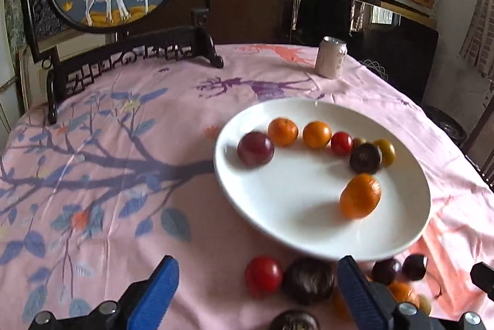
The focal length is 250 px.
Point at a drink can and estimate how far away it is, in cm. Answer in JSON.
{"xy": [332, 57], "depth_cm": 47.7}
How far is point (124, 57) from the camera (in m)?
0.421
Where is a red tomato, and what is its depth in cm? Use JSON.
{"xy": [263, 275], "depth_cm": 17.9}
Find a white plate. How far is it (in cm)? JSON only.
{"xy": [297, 227], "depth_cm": 23.2}
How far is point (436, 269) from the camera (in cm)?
21.1
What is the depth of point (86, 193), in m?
0.244
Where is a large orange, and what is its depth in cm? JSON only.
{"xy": [360, 196], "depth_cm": 21.6}
